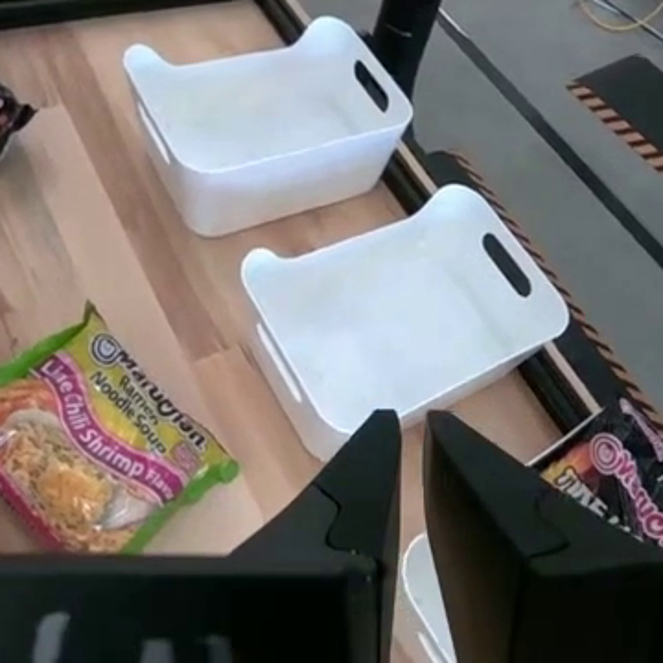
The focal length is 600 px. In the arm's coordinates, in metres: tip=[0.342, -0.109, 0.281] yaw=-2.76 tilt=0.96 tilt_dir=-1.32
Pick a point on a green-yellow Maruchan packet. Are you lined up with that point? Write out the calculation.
Green-yellow Maruchan packet: pixel (89, 452)
Where the gripper would land, going straight down: (286, 640)
Gap right in the picture ≈ -0.121 m
Gap up in the picture ≈ 0.085 m
Picture right, in the arm's axes = (cos(yaw), sin(yaw)) = (cos(-2.76), sin(-2.76)) = (-0.928, -0.372)
Picture up, in the arm's axes = (-sin(yaw), cos(yaw)) = (0.372, -0.928)
Move = gap right * picture right + gap up * picture up = -0.121 * (-0.928, -0.372) + 0.085 * (0.372, -0.928) = (0.144, -0.034) m
New position = tip + move = (0.342, -0.109) + (0.144, -0.034) = (0.486, -0.143) m
Length of the move = sqrt(0.144^2 + (-0.034)^2) = 0.148 m
Lined up (within 0.02 m)? 0.148 >= 0.02, so no
